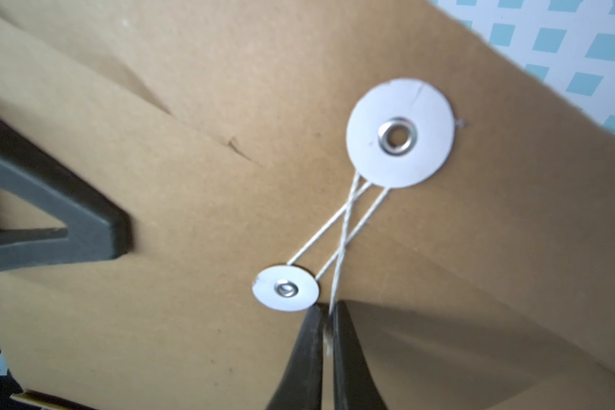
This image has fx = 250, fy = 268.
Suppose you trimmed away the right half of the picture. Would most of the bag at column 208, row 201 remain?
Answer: yes
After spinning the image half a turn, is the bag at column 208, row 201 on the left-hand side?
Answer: no
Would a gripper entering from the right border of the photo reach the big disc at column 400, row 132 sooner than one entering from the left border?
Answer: yes
